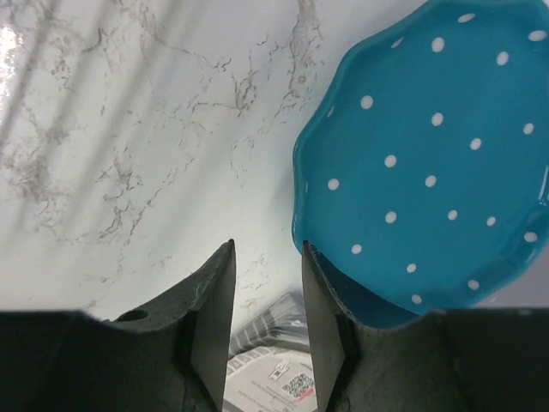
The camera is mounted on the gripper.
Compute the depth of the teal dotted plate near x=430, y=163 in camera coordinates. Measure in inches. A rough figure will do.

8

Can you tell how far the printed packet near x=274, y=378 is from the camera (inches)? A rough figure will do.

9

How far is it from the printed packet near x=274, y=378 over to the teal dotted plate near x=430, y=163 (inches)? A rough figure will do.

7

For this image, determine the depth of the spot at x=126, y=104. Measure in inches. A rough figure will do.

7

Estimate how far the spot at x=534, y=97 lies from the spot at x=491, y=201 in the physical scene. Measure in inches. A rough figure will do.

3

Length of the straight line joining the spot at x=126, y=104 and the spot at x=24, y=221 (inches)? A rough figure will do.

3

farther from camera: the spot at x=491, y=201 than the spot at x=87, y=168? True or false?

True.

